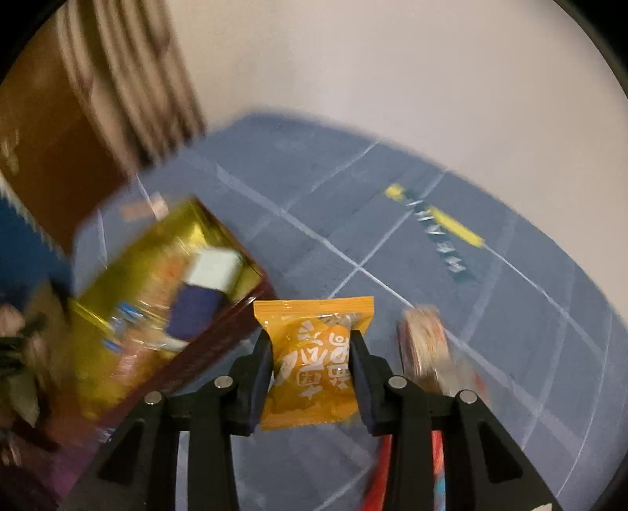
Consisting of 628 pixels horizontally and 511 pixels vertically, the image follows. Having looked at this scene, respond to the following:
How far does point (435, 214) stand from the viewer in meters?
0.257

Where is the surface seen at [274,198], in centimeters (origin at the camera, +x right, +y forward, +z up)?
(-4.6, 30.3, 9.6)

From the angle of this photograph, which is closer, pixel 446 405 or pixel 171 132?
pixel 446 405

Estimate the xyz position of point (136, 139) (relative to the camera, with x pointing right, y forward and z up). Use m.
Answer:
(-0.746, 0.722, 0.572)

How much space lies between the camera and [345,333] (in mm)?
108

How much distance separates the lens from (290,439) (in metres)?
0.152

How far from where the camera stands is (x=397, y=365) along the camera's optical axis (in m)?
0.175

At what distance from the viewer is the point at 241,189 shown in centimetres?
32.4

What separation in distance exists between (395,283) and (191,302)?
0.194 metres

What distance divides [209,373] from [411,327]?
17.3 cm

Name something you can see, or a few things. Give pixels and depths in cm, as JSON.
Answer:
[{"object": "orange snack packet", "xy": [314, 361], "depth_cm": 9.9}, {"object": "gold tin tray", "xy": [130, 267], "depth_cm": 25.7}, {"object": "pinkish packet", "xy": [424, 342], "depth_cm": 15.9}]

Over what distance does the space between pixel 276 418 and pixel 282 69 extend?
0.592 metres

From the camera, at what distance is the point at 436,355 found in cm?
14.9

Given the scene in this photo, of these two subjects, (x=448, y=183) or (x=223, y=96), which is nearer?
(x=448, y=183)

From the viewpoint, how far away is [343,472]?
13.3 centimetres

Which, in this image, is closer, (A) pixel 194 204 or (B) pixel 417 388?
(B) pixel 417 388

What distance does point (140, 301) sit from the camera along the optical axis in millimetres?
232

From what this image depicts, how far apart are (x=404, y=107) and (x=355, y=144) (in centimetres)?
10.7
